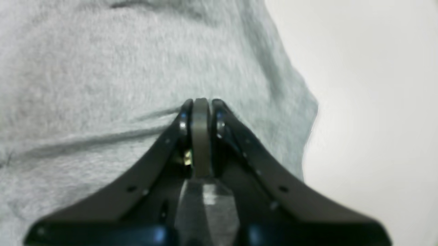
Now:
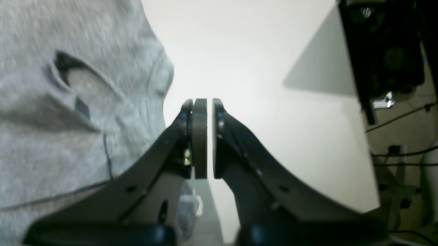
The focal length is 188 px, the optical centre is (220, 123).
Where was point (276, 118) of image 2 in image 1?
out of view
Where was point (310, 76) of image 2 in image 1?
out of view
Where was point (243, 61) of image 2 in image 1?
out of view
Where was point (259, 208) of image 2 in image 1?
on the gripper
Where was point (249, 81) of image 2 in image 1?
out of view
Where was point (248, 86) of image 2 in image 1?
out of view
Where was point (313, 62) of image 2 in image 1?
out of view
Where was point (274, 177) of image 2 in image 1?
on the gripper
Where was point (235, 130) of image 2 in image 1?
on the gripper
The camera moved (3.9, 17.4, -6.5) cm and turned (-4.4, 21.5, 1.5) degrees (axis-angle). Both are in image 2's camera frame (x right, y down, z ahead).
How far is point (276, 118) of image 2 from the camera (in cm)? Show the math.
Match in image 1: out of view, so can't triangulate
Depth ≈ 24.7 cm
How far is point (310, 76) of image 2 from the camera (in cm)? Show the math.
Match in image 1: out of view, so can't triangulate
Depth ≈ 27.3 cm
